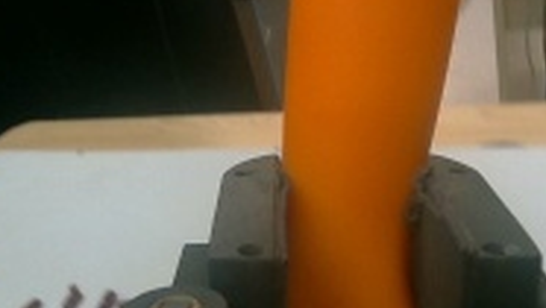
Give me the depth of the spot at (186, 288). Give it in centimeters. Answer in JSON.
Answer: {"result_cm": 7.4}
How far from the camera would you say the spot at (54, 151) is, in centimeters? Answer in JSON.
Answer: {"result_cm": 62.3}
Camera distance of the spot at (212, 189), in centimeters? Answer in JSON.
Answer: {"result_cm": 45.1}
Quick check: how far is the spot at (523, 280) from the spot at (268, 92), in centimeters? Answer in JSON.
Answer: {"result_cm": 164.8}
